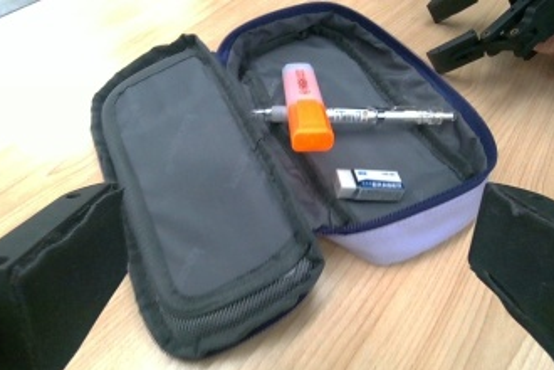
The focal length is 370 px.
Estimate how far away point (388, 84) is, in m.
0.29
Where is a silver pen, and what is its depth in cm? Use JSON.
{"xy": [343, 115], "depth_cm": 26.0}
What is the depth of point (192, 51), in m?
0.27
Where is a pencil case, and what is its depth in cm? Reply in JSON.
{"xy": [232, 204], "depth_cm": 21.4}
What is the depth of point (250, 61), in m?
0.31
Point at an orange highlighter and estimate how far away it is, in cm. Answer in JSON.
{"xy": [308, 121], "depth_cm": 21.2}
